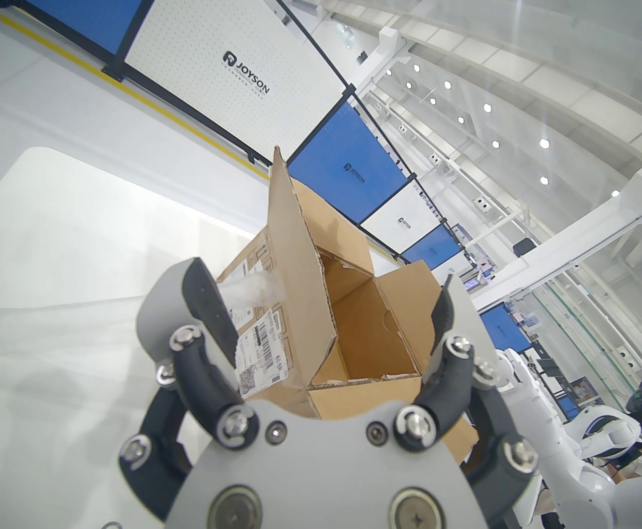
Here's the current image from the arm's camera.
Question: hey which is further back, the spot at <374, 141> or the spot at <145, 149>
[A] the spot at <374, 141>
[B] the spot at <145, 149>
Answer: A

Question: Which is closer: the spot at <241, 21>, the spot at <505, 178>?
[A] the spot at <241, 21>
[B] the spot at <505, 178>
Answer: A

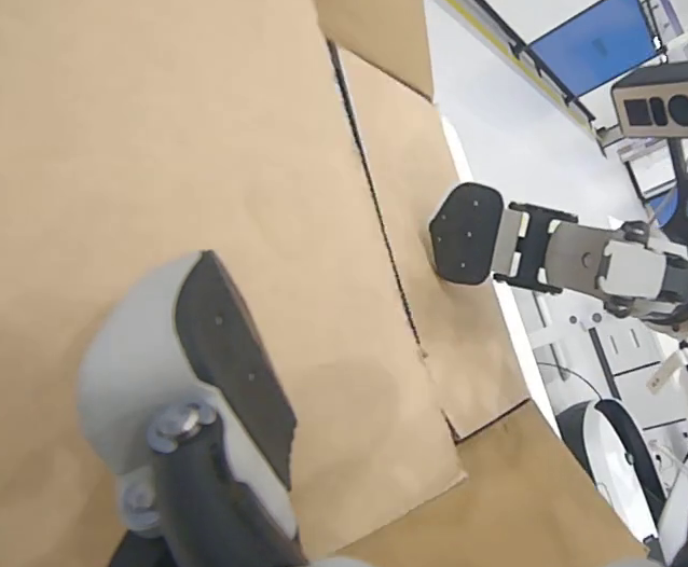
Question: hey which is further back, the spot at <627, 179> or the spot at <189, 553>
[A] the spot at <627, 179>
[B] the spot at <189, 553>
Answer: A

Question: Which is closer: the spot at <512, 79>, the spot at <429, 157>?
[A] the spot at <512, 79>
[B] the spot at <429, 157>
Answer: B

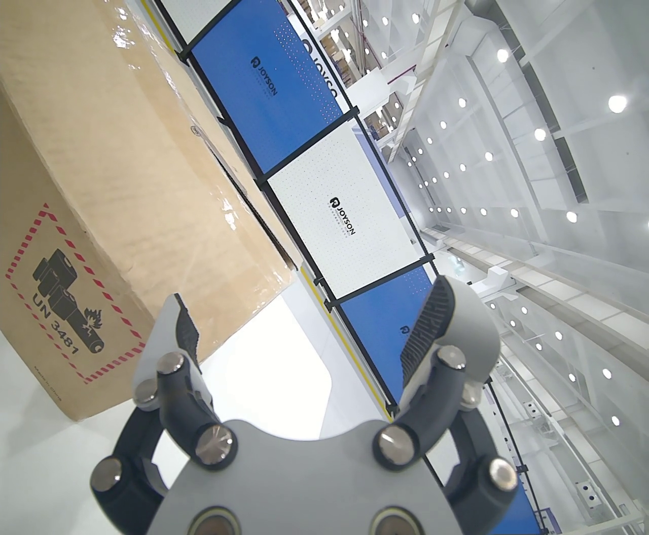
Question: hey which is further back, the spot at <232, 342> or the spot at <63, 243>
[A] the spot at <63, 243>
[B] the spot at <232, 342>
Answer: B

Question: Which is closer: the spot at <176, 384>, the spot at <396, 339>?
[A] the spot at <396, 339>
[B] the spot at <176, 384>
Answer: B

